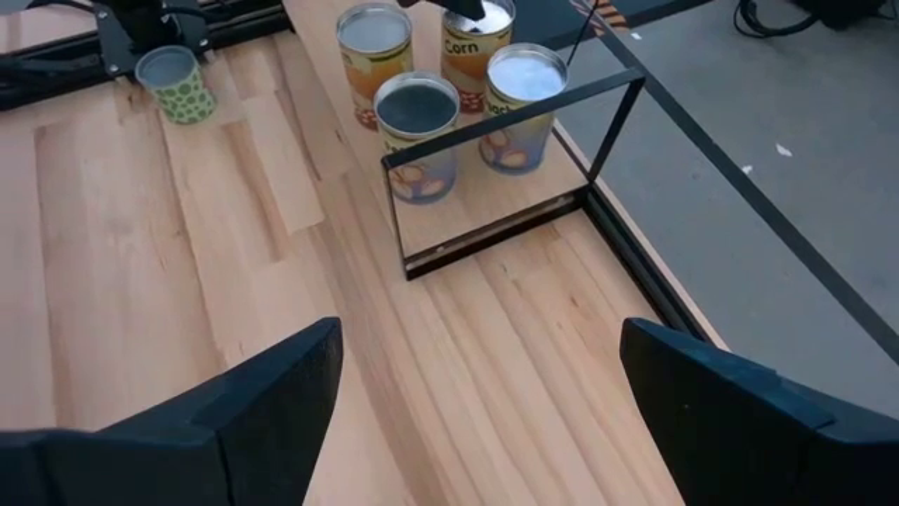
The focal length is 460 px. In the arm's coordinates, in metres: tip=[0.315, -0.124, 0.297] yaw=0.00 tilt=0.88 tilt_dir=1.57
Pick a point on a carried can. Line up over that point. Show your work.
Carried can: at (526, 70)
Spot straight below the gripper: (456, 461)
Gap right in the image ≈ 0.057 m
Gap up in the image ≈ 0.287 m
Image right, in the arm's axes = (cos(yaw), sin(yaw)) = (cos(0.00), sin(0.00)) = (1.000, 0.000)
Image up, in the arm's axes = (-sin(yaw), cos(yaw)) = (0.000, 1.000)
Move = gap right × image right + gap up × image up = 0.057 × (1.000, 0.000) + 0.287 × (0.000, 1.000) = (0.057, 0.287) m
Target = tip + move = (0.315, -0.124) + (0.057, 0.287) = (0.372, 0.163) m
Distance to move = √(0.057² + 0.287²) = 0.293 m
Lined up before the move (within 0.02 m)? 0.293 ≥ 0.02, so no
